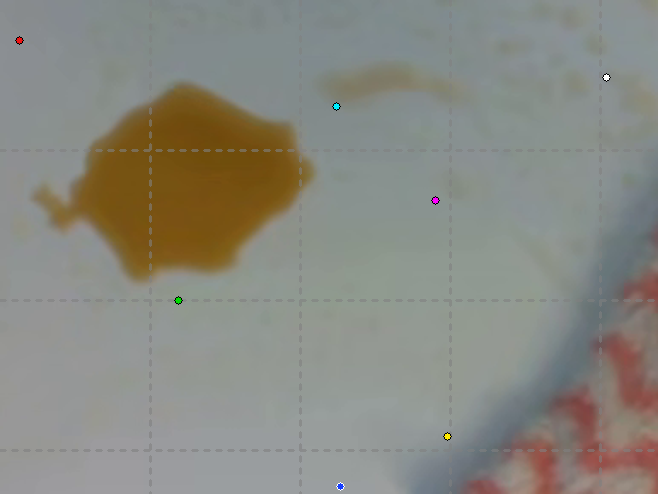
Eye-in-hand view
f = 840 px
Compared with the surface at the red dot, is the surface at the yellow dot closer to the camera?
yep
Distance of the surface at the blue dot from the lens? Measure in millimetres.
246 millimeters
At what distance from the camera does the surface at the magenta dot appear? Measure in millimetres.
253 millimeters
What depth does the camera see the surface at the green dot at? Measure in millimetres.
279 millimeters
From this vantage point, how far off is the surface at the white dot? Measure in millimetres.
241 millimeters
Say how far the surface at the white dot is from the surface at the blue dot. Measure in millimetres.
143 millimeters
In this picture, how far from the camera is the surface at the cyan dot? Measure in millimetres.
270 millimeters
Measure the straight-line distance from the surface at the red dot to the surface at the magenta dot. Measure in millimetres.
164 millimeters
